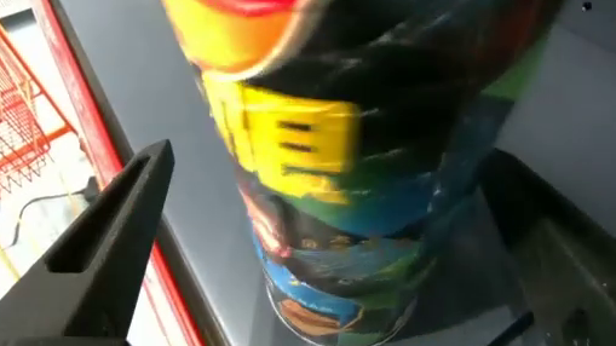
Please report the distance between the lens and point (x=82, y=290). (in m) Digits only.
0.071
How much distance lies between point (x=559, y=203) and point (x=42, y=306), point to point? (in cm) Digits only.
10.9
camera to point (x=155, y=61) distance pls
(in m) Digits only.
0.283
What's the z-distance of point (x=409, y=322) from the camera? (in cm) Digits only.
16.7
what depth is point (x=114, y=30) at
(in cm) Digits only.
31.1
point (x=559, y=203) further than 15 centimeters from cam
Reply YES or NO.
NO
